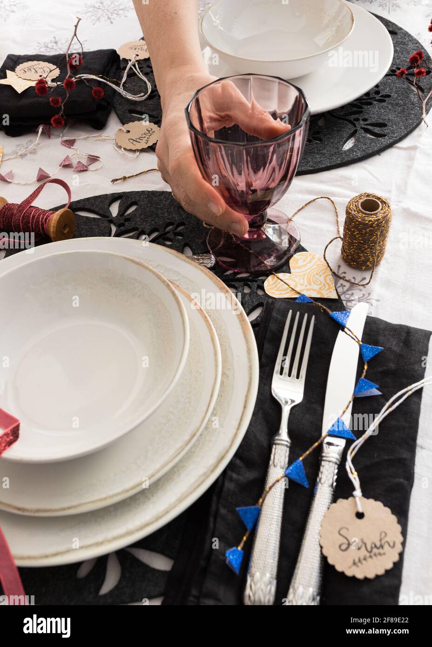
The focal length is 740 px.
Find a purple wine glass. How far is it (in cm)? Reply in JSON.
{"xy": [249, 163], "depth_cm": 50.7}
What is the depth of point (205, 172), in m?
0.534
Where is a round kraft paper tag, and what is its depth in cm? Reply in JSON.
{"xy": [361, 538], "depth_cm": 42.3}
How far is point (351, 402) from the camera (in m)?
0.475
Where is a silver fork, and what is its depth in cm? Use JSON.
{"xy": [277, 468], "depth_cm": 45.1}
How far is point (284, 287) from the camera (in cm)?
55.8
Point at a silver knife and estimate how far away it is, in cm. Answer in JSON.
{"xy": [330, 459], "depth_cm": 45.0}
